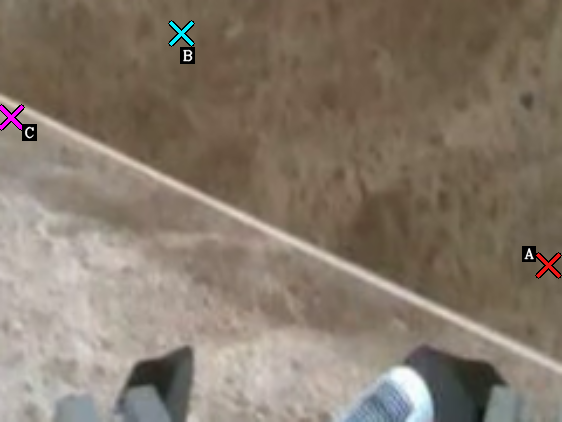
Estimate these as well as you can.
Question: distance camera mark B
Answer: Close to 0.345 metres.

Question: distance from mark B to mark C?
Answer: Straight line: 0.127 metres.

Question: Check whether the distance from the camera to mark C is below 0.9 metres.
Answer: Yes.

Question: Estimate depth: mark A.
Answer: It's about 0.293 metres away.

